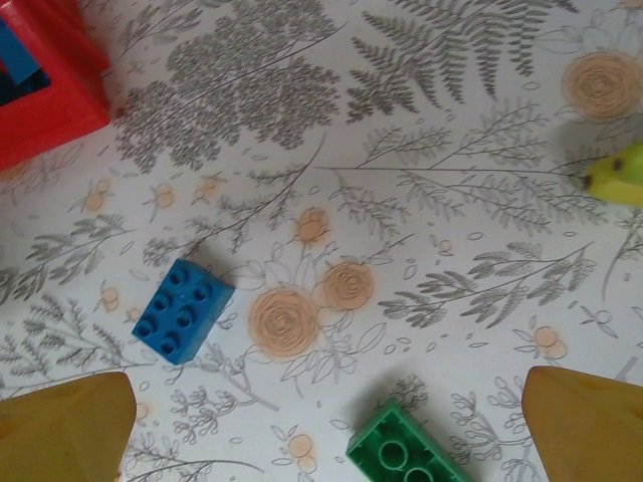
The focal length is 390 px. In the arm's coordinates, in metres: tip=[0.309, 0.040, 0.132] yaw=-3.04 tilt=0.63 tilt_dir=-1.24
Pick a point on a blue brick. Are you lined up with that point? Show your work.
Blue brick: at (182, 310)
Spot straight below the gripper: (364, 345)
Error right in the picture ≈ -0.091 m
Error up in the picture ≈ 0.019 m
Picture right, in the arm's axes = (cos(yaw), sin(yaw)) = (cos(-3.04), sin(-3.04)) = (-0.995, -0.101)
Picture up, in the arm's axes = (-sin(yaw), cos(yaw)) = (0.101, -0.995)
Move = error right × picture right + error up × picture up = -0.091 × (-0.995, -0.101) + 0.019 × (0.101, -0.995) = (0.092, -0.010) m
New position = tip + move = (0.309, 0.040) + (0.092, -0.010) = (0.401, 0.030) m
Distance to move = √(0.092² + (-0.010)²) = 0.093 m
Lined up (within 0.02 m)? 0.093 ≥ 0.02, so no
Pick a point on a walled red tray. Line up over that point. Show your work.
Walled red tray: at (63, 119)
Spot straight below the gripper: (364, 345)
Error right in the picture ≈ -0.158 m
Error up in the picture ≈ 0.124 m
Picture right, in the arm's axes = (cos(yaw), sin(yaw)) = (cos(-3.04), sin(-3.04)) = (-0.995, -0.101)
Picture up, in the arm's axes = (-sin(yaw), cos(yaw)) = (0.101, -0.995)
Move = error right × picture right + error up × picture up = -0.158 × (-0.995, -0.101) + 0.124 × (0.101, -0.995) = (0.170, -0.107) m
New position = tip + move = (0.309, 0.040) + (0.170, -0.107) = (0.479, -0.067) m
Distance to move = √(0.170² + (-0.107)²) = 0.201 m
Lined up before moving (within 0.02 m)? 0.201 ≥ 0.02, so no
